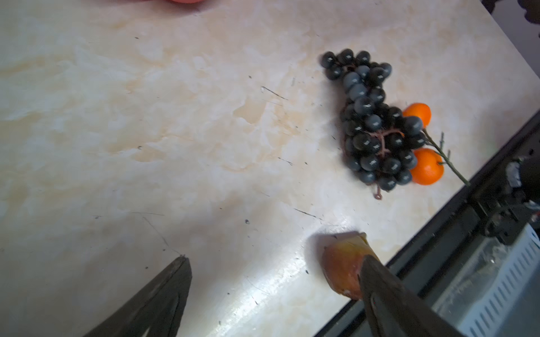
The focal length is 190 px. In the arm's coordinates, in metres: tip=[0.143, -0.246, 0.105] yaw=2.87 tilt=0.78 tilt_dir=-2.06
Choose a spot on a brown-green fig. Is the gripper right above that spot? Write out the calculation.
Brown-green fig: pixel (344, 254)
Going straight down, the gripper lands at: (251, 245)
Offset right in the image ≈ 0.076 m
Offset up in the image ≈ -0.005 m
Image right, in the arm's axes = (cos(yaw), sin(yaw)) = (cos(2.87), sin(2.87)) = (-0.963, 0.268)
Image up, in the arm's axes = (-sin(yaw), cos(yaw)) = (-0.268, -0.963)
Move = offset right × image right + offset up × image up = 0.076 × (-0.963, 0.268) + (-0.005) × (-0.268, -0.963) = (-0.072, 0.025) m
New position = tip + move = (0.143, -0.246) + (-0.072, 0.025) = (0.071, -0.221) m
Distance to move = √((-0.072)² + 0.025²) = 0.076 m
Lined up (within 0.02 m)? 0.076 ≥ 0.02, so no
